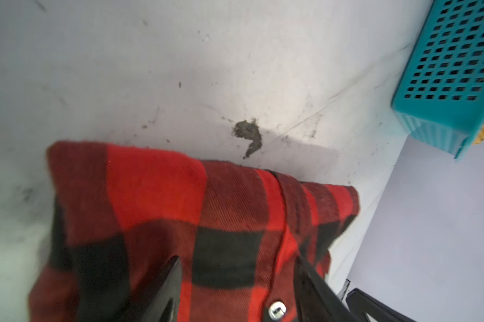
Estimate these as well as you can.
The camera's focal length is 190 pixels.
**To move the red-and-black shirt at (157, 199) toward the middle of the image, do I slide it right or left?**
Right

**As a diptych made by cutting this image in two, which panel omits the part of the teal basket at (450, 71), right or left?**
Left

